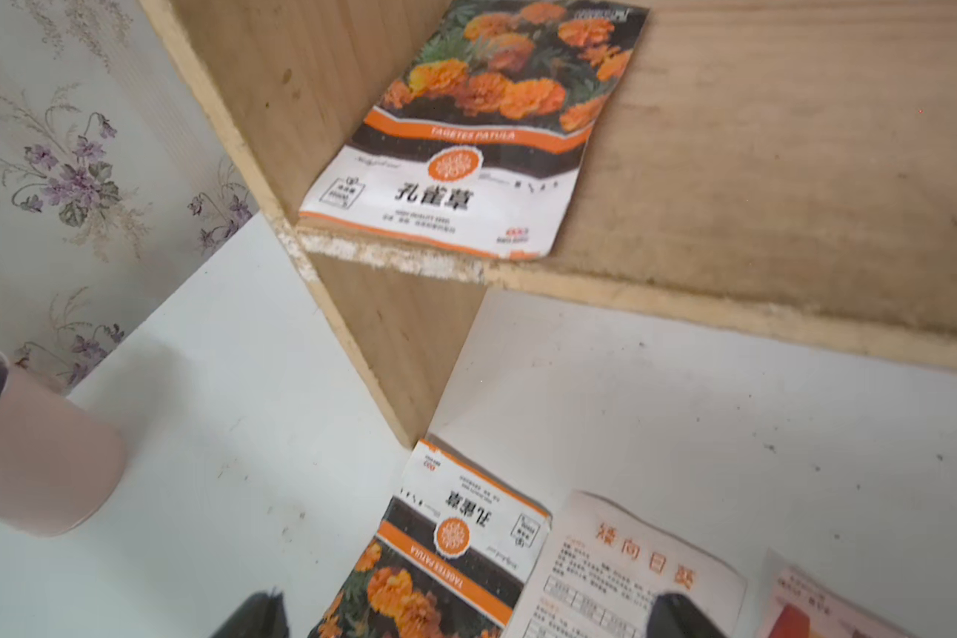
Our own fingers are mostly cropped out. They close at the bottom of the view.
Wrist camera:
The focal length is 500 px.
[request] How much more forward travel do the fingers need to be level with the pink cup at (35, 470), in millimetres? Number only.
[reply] 211
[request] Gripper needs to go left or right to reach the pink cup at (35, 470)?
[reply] left
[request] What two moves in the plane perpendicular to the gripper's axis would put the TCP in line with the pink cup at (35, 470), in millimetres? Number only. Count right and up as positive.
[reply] [-302, -149]
